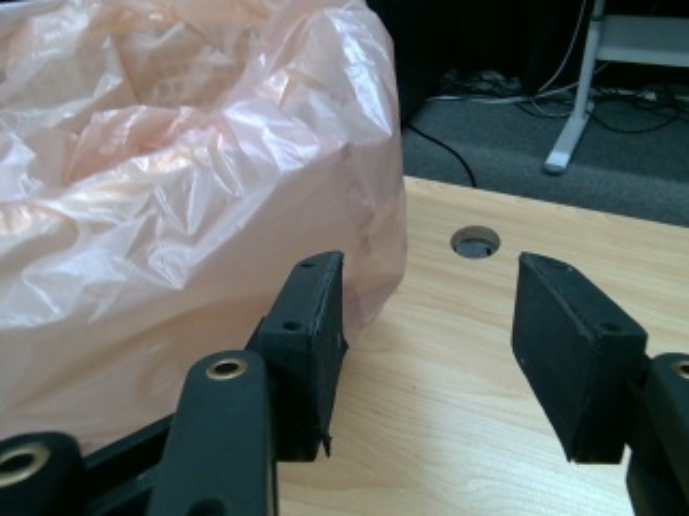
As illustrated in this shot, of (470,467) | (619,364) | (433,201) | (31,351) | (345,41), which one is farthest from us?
(433,201)

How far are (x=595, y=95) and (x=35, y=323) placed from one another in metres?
2.144

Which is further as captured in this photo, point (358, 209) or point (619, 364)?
point (358, 209)

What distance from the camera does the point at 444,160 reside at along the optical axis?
5.527 feet

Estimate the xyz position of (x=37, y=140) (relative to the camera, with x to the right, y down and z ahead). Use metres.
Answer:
(-0.135, -0.052, 0.218)

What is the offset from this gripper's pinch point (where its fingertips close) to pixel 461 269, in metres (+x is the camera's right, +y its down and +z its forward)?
(0.094, 0.003, 0.331)

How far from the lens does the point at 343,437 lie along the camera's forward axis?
1.140 ft

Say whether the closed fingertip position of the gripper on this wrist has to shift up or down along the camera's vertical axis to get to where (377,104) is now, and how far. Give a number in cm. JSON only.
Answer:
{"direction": "up", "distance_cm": 6.9}

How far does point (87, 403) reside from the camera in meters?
0.161

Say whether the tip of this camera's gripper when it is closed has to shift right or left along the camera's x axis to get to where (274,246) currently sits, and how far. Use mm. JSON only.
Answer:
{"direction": "left", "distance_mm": 41}

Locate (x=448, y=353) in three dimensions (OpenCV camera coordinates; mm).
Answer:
(87, 79, 380)

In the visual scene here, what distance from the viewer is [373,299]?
0.224 m

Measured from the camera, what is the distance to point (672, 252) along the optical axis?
0.410 metres

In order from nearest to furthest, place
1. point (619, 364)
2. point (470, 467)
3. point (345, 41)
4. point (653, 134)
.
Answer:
point (619, 364)
point (345, 41)
point (470, 467)
point (653, 134)

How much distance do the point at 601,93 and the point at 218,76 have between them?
196.1 cm

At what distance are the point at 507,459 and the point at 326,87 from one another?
0.887ft

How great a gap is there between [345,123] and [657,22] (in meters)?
1.769

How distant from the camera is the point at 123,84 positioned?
0.339 meters

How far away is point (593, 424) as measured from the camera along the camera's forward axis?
0.073 meters

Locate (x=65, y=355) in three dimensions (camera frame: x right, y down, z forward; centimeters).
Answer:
(-8.1, 2.9, 14.3)

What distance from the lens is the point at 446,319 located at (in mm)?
405

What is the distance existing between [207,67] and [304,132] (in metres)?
0.228

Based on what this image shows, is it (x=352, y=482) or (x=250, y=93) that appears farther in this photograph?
(x=352, y=482)

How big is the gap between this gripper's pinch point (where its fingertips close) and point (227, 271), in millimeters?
66

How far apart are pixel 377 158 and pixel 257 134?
4.3 cm

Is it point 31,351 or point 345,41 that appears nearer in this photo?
point 31,351

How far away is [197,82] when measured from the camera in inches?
13.90
